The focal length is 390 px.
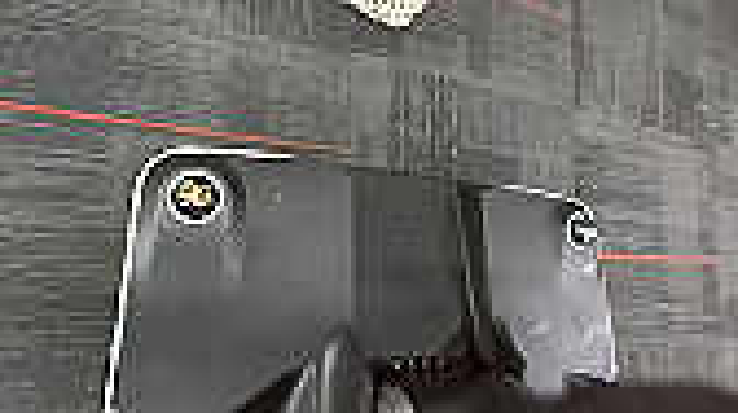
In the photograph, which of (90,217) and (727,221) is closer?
(90,217)

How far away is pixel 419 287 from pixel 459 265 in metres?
0.072

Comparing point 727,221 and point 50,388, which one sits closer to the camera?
point 50,388

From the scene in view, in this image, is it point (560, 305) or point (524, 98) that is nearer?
point (560, 305)

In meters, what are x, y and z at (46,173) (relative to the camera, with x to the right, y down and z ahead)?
(-0.466, -0.064, 0.573)

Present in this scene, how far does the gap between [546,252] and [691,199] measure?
38.39 inches

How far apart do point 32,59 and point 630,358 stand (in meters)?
1.429

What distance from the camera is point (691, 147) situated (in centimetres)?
123.2

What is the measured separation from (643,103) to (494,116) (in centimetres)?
57.3

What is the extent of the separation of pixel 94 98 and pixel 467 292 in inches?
24.95

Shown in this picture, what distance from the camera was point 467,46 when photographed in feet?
2.980

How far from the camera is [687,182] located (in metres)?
1.210

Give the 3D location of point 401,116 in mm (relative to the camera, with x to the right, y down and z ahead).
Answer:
(80, -212, 826)

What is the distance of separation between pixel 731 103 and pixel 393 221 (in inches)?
60.08

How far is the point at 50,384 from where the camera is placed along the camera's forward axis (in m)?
0.559

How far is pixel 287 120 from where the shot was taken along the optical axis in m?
0.728

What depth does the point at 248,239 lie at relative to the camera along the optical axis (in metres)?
0.440

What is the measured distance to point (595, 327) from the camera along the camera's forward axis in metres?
0.605

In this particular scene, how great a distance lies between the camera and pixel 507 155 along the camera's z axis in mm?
935

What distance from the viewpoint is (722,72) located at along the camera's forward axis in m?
1.339

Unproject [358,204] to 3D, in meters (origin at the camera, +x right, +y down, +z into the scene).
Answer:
(-0.008, -0.017, 0.512)
